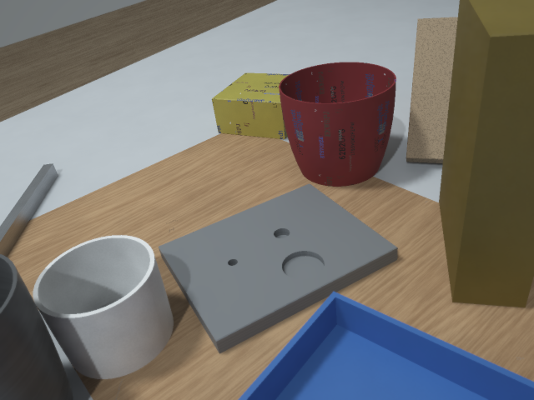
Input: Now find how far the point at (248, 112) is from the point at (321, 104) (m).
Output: ~0.14 m
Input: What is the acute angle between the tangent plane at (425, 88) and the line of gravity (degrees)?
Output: ~42 degrees
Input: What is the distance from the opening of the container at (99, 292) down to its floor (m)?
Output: ~0.05 m
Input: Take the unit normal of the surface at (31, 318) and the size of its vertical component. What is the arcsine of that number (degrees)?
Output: ~1 degree
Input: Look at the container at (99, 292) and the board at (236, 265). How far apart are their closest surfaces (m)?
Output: ~0.01 m
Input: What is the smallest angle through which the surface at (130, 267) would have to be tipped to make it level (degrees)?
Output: ~89 degrees
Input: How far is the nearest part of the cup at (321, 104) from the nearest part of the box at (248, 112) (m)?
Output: ~0.03 m
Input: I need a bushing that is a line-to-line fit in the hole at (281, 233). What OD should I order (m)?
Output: ~0.01 m
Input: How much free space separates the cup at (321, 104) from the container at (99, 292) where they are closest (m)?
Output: ~0.15 m
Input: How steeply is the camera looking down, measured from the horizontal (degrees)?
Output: ~33 degrees
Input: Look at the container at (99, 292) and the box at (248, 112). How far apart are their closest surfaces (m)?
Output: ~0.22 m
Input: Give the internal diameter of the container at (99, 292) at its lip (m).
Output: ~0.06 m
